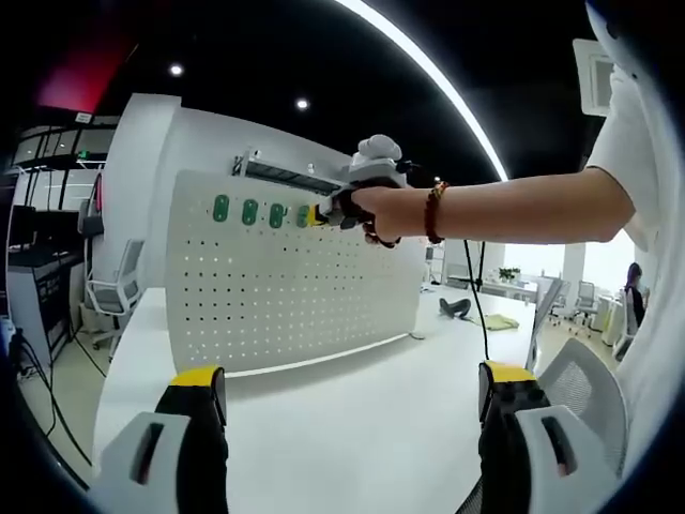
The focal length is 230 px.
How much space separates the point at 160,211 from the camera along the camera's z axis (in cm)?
184.5

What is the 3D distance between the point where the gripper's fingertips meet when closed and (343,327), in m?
0.423

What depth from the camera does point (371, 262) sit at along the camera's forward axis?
0.568m

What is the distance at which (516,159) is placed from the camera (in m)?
2.978

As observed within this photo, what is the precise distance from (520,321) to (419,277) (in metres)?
0.768

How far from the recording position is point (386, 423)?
0.299 meters

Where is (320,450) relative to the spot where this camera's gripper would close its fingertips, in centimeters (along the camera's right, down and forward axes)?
(-3.5, 20.6, 10.4)

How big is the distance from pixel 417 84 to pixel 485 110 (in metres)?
1.032

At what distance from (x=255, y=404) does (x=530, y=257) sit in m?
6.227

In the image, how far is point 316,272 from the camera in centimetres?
46.4

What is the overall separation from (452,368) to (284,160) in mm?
3076

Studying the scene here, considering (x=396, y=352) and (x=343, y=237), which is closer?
(x=343, y=237)

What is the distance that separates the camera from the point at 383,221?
262 millimetres

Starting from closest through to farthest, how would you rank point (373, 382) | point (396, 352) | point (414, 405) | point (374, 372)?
point (414, 405)
point (373, 382)
point (374, 372)
point (396, 352)

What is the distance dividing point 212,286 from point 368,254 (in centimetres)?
36.4

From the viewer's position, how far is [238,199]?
13.39 inches

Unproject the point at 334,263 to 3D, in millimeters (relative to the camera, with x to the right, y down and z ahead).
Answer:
(-30, 4, 492)

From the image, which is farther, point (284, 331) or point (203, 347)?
point (284, 331)

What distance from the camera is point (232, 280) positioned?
35.3 cm

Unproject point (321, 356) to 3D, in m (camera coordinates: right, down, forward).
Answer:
(-0.063, 0.222, 0.502)

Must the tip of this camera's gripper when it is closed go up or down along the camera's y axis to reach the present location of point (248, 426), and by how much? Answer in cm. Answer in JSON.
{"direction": "down", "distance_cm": 19.2}

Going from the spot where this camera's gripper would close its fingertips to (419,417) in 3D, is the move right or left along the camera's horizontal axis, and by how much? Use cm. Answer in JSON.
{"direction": "right", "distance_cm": 12.6}

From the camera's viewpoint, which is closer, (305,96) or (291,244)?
(291,244)

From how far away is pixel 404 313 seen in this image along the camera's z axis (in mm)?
697

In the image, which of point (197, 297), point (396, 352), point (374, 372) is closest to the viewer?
point (197, 297)

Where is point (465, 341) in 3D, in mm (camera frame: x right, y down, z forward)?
(415, 281, 695)

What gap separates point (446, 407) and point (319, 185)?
2.953 metres
